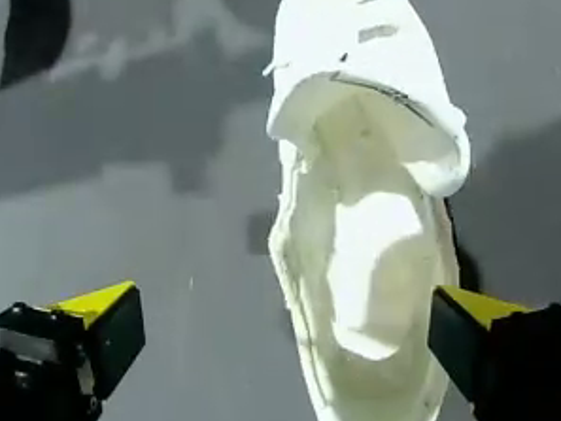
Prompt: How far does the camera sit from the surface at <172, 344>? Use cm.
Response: Looks like 29.7 centimeters.

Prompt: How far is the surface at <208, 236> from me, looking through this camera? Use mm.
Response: It's 288 millimeters away.

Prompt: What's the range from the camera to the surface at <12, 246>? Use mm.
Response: The depth is 344 millimeters.

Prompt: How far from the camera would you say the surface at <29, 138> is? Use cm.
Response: Around 33.7 centimeters.

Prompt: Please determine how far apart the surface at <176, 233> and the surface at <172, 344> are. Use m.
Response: About 0.090 meters apart.

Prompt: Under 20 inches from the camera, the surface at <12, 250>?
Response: yes

